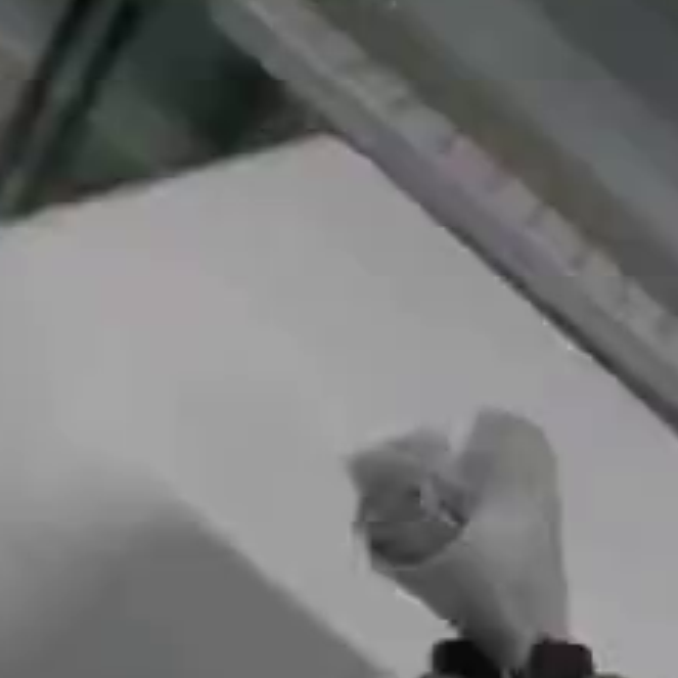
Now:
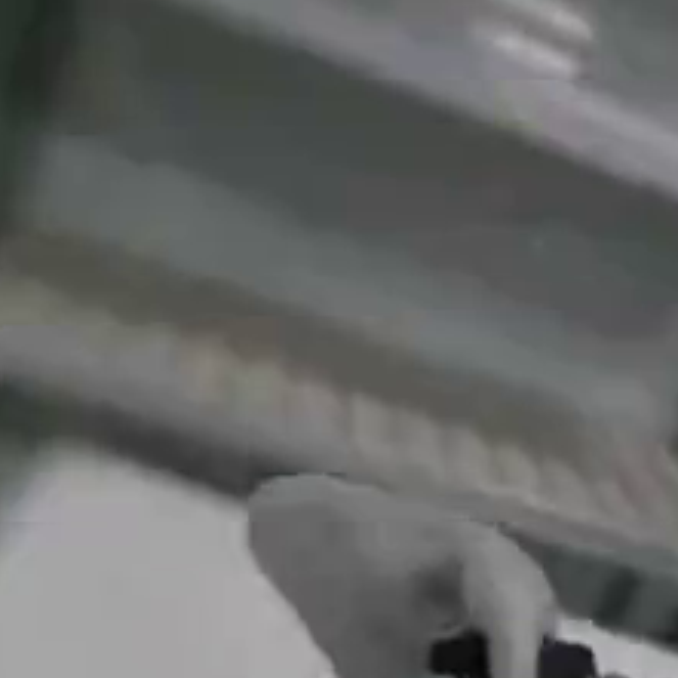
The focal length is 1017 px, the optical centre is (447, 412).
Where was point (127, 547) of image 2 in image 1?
[358, 225]
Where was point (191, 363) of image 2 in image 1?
[459, 155]
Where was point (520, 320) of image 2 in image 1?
out of view
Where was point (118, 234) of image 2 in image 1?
[435, 25]
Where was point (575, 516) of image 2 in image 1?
out of view
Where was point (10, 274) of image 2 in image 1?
[329, 19]
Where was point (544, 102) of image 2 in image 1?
out of view
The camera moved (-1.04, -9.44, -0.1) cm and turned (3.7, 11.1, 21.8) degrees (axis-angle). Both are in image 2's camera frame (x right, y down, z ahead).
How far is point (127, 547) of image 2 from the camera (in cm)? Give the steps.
In image 1: (358, 225)
Lens distortion: small
Without the rotation = (358, 225) rotated by (-3.7, -11.1, -21.8) degrees = (106, 370)
Disparity in y = 370 - 547 = -177 px
Pixels from centre = 370 - 412 = -42 px
Depth = (focal length × move down - pixels from centre × move ahead) / disparity = (1017 × (-9.44) - (-42) × (-0.1)) / (-177) = (-9600.48 - 4.2) / (-177) = -9604.68 / (-177) = 54.3 cm
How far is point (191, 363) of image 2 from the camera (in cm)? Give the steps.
In image 1: (459, 155)
Lens distortion: small
Without the rotation = (459, 155) rotated by (-3.7, -11.1, -21.8) degrees = (180, 268)
Disparity in y = 268 - 363 = -95 px
Pixels from centre = 268 - 412 = -144 px
Depth = (focal length × move down - pixels from centre × move ahead) / disparity = (1017 × (-9.44) - (-144) × (-0.1)) / (-95) = (-9600.48 - 14.4) / (-95) = -9614.88 / (-95) = 101.2 cm
